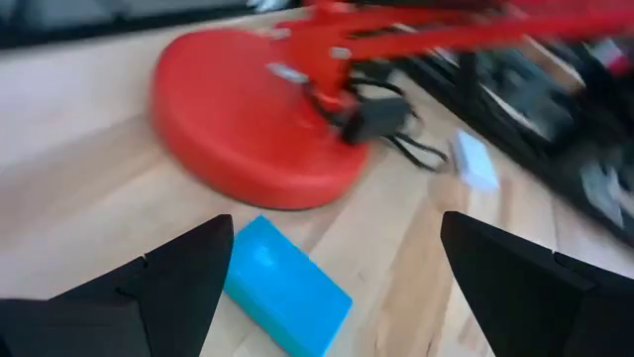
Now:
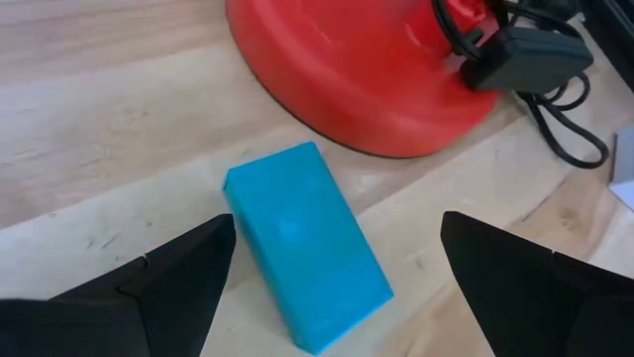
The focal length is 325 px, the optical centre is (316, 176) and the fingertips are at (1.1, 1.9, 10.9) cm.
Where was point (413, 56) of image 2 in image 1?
[305, 134]
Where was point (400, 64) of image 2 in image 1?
[300, 143]
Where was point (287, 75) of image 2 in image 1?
[227, 174]
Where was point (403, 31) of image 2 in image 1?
[294, 120]
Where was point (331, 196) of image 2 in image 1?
[286, 248]
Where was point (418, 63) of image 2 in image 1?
[310, 138]
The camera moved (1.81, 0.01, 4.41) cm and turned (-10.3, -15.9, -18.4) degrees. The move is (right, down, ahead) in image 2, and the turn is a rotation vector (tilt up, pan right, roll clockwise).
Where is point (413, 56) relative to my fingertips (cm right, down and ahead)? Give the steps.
In image 1: (305, 134)
Lens distortion: small
Without the rotation = (305, 134) rotated by (10.3, 15.9, 18.4) degrees = (422, 84)
Parallax in y = 84 − 56 = 28 px
Pixels from centre = 84 − 176 = -92 px
Depth = (focal length × move down − pixels from centre × move ahead) / parallax = (325 × 0.01 − (-92) × 4.41) / 28 = (3.25 − (-405.72)) / 28 = 408.97 / 28 = 14.6 cm
Right of the camera = (x − centre x) × depth / focal length = (413 − 316) × 14.6 / 325 = 4.4 cm
Down from the camera = (y − centre y) × depth / focal length = (56 − 176) × 14.6 / 325 = -5.4 cm
From the fingertips = (right, down, depth) − fingertips = (4.4, -5.4, 14.6) − (1.1, 1.9, 10.9) = (3.3, -7.3, 3.7) cm
Between the fingers? no
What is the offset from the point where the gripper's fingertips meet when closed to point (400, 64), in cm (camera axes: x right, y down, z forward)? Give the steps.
In image 1: (300, 143)
Lens distortion: small
Without the rotation = (300, 143) rotated by (10.3, 15.9, 18.4) degrees = (413, 92)
Parallax in y = 92 − 64 = 28 px
Pixels from centre = 92 − 176 = -84 px
Depth = (focal length × move down − pixels from centre × move ahead) / parallax = (325 × 0.01 − (-84) × 4.41) / 28 = (3.25 − (-370.44)) / 28 = 373.69 / 28 = 13.3 cm
Right of the camera = (x − centre x) × depth / focal length = (400 − 316) × 13.3 / 325 = 3.4 cm
Down from the camera = (y − centre y) × depth / focal length = (64 − 176) × 13.3 / 325 = -4.6 cm
From the fingertips = (right, down, depth) − fingertips = (3.4, -4.6, 13.3) − (1.1, 1.9, 10.9) = (2.3, -6.5, 2.4) cm
Between the fingers? no
